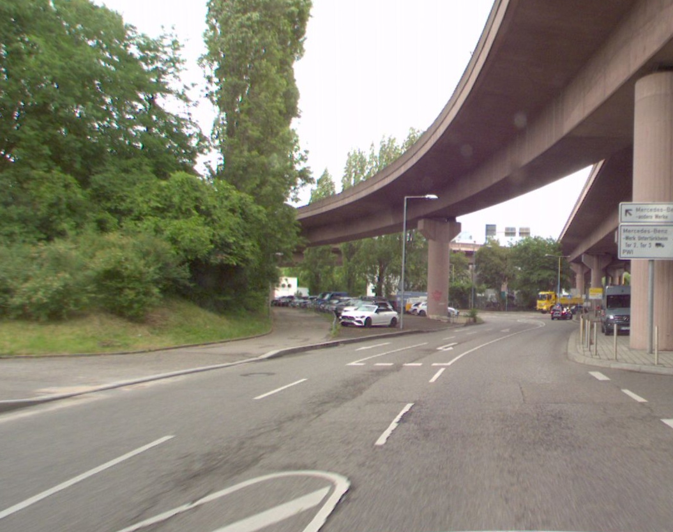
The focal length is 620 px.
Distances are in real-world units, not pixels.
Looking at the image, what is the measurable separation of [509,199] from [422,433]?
41.5 m

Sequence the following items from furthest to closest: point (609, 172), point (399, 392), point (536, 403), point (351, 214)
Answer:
point (351, 214)
point (609, 172)
point (399, 392)
point (536, 403)

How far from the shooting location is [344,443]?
715cm

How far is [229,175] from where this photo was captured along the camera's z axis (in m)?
34.9

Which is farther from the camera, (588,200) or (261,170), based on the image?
(588,200)

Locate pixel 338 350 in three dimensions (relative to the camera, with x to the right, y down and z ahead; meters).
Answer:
(0.28, 3.09, 23.58)

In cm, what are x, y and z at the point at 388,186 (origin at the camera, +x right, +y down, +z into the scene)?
(500, -685, 5534)

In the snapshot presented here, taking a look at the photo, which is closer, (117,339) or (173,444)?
(173,444)

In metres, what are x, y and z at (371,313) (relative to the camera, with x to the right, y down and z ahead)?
(2.40, 2.86, 38.70)

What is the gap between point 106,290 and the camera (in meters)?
23.4

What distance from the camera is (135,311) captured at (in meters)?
22.6

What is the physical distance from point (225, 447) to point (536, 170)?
31.0 m

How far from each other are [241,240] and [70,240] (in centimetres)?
610

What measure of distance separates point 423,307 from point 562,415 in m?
55.5

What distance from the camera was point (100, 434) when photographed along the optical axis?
8601mm

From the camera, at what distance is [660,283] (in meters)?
17.1

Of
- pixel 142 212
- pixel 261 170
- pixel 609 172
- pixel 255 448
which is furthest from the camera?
pixel 609 172

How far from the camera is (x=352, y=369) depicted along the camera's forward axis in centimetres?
1607

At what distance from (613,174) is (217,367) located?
41.0 m

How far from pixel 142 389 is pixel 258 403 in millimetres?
3529

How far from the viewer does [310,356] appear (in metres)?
21.3

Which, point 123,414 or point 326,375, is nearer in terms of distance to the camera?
point 123,414

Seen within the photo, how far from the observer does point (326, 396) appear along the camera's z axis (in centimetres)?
1113
